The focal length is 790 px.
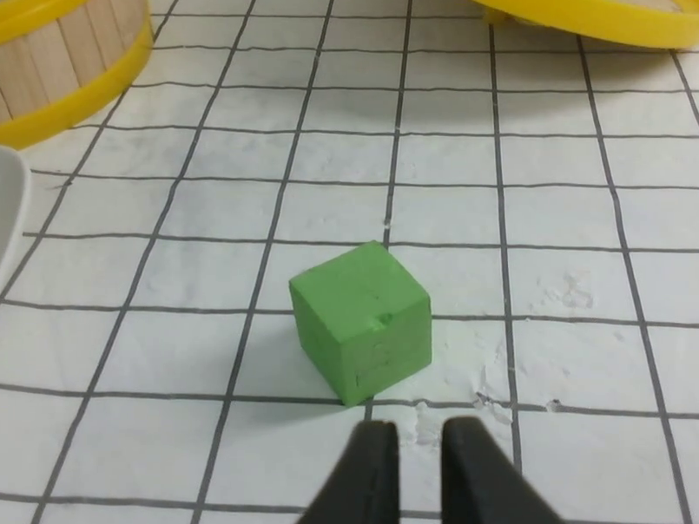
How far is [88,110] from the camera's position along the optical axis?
1.315ft

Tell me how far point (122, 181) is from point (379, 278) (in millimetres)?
160

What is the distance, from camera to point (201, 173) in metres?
0.36

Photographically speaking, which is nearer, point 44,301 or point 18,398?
point 18,398

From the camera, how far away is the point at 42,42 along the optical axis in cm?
36.8

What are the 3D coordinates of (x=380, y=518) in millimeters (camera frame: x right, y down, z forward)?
(3, 29, 87)

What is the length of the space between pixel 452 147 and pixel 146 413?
7.33 inches

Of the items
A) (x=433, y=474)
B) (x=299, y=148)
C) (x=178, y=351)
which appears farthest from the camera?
(x=299, y=148)

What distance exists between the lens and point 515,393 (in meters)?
0.26

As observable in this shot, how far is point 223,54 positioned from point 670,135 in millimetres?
241

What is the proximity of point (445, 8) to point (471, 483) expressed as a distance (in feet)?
1.39

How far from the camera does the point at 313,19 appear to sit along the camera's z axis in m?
0.47

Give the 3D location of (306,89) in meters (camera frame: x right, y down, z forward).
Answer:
(-0.022, -0.090, 0.412)

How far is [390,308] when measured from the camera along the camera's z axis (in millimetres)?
244

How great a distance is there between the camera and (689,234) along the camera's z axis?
313 mm

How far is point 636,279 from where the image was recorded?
29.6cm

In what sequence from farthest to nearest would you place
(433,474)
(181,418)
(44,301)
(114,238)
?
(114,238)
(44,301)
(181,418)
(433,474)

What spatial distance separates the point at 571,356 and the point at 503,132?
0.14 meters

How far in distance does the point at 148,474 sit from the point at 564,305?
0.16 metres

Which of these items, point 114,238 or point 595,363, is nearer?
point 595,363

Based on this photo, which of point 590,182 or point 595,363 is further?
point 590,182

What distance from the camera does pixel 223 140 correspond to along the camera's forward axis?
0.38 meters

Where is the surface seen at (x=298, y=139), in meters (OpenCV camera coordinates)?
(-0.024, -0.059, 0.379)
